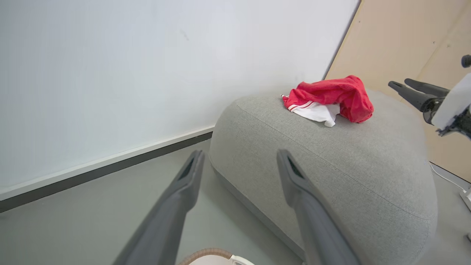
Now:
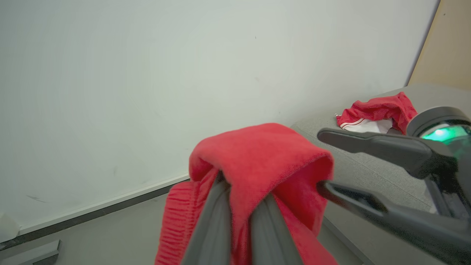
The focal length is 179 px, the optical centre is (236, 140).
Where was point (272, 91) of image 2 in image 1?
[205, 59]
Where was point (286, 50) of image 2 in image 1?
[227, 7]
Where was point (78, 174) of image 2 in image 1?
out of view
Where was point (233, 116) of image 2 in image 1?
[149, 84]
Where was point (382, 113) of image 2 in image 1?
[334, 96]
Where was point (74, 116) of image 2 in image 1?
out of view
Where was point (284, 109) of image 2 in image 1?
[218, 86]
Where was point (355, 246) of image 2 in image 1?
[299, 248]
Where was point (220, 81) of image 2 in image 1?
[127, 22]
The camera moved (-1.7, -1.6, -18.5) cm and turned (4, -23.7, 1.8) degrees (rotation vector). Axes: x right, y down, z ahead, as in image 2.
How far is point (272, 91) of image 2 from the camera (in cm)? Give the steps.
Match in image 1: (205, 59)
Lens distortion: small
With the camera's turn undone = (205, 59) rotated by (-4, 23.7, -1.8) degrees = (278, 73)
Shift in y = 73 - 91 = -18 px
Pixels from centre = 73 - 140 = -67 px
Depth = (focal length · move down - pixels from centre · move ahead) / shift = (179 · (-1.6) - (-67) · (-18.5)) / (-18) = (-286.4 - 1239.5) / (-18) = -1525.9 / (-18) = 84.8 cm
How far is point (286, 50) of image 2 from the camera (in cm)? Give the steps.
Match in image 1: (227, 7)
Lens distortion: small
With the camera's turn undone = (227, 7) rotated by (-4, 23.7, -1.8) degrees = (298, 17)
Shift in y = 17 - 50 = -33 px
Pixels from centre = 17 - 140 = -123 px
Depth = (focal length · move down - pixels from centre · move ahead) / shift = (179 · (-1.6) - (-123) · (-18.5)) / (-33) = (-286.4 - 2275.5) / (-33) = -2561.9 / (-33) = 77.6 cm
